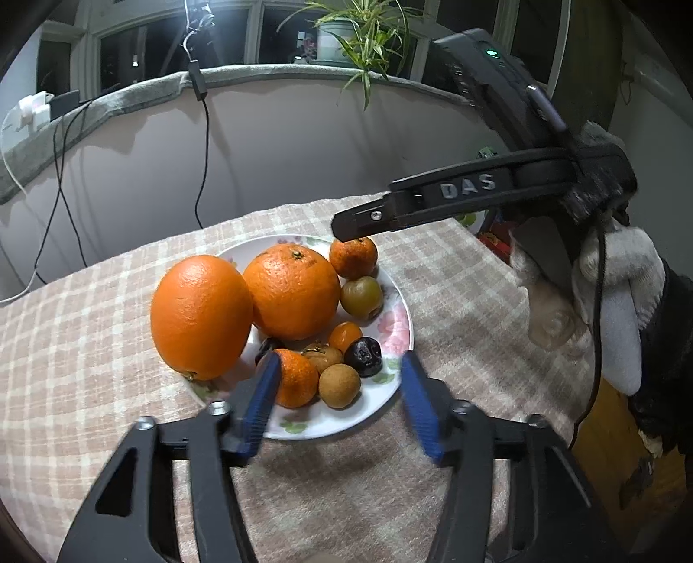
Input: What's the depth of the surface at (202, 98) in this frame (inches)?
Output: approx. 10.1 in
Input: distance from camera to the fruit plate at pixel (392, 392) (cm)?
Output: approx. 15.1 cm
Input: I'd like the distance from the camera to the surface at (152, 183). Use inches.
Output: approx. 13.0 in
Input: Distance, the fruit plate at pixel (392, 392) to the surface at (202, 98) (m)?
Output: approx. 0.404 m
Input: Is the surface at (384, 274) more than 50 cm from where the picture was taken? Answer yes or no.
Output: no
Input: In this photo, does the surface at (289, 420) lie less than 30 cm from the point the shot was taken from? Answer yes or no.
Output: yes
